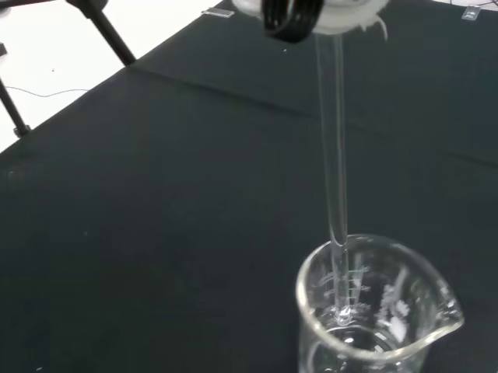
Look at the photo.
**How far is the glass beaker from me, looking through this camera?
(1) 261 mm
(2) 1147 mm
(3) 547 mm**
(1) 261 mm

